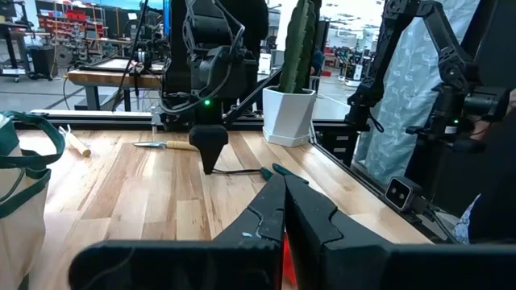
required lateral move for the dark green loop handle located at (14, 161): left
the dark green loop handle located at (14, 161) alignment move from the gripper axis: left by 22 cm, down by 3 cm
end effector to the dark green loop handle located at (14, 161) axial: 11 cm
